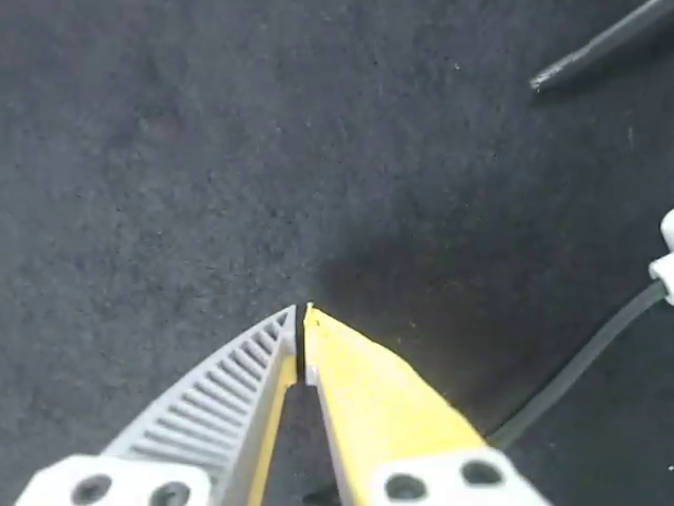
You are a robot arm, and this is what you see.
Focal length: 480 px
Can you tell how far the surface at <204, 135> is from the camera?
12.7 centimetres.
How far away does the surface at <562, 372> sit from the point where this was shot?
13.4 centimetres.
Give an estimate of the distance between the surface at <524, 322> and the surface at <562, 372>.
1.8 centimetres.
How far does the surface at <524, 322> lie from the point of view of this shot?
13.2 centimetres.
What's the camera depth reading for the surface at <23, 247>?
13.8 centimetres.
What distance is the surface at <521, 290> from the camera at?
13.0 centimetres.
